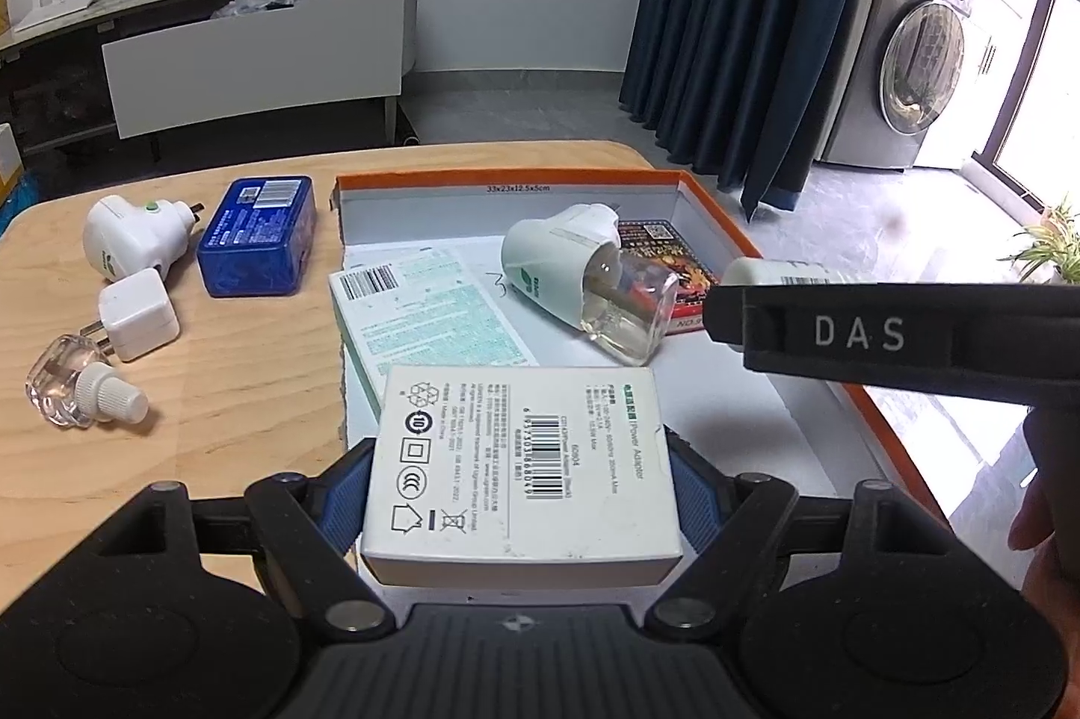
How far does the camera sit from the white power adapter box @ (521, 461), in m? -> 0.131 meters
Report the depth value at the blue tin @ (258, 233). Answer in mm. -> 283 millimeters
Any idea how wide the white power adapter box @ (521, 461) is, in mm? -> 72 millimeters
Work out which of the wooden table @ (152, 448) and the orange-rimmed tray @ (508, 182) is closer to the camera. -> the wooden table
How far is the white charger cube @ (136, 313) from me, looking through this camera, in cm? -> 23.7 centimeters
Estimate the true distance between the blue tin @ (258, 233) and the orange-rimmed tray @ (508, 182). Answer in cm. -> 15.0 centimeters
